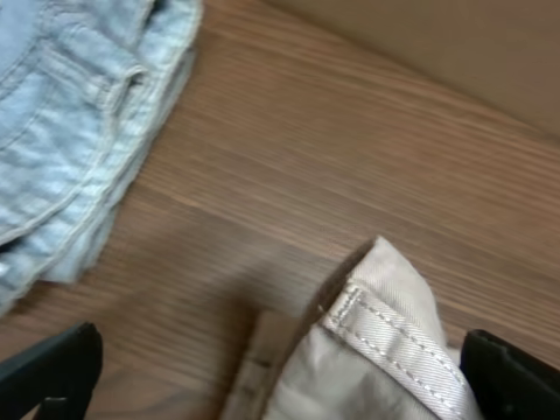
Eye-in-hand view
<question>How far is the spot at (x=481, y=102) from me, looking through this camera, in centimetres? Number only.</question>
<answer>29.4</answer>
<question>Of the spot at (x=538, y=51) and the spot at (x=469, y=103), which sits deeper in the scene?</question>
<answer>spot at (x=469, y=103)</answer>
<question>Would the spot at (x=246, y=215) be more than 50cm from the camera in this shot? Write 1 for yes and 0 for no.</question>
<answer>0</answer>
<question>Okay, the spot at (x=398, y=134) versus the spot at (x=23, y=193): which one's closer to the camera?</question>
<answer>spot at (x=23, y=193)</answer>
<question>Could you estimate how far the spot at (x=432, y=55) is from the camera, in centimetres? Number only.</question>
<answer>27.0</answer>
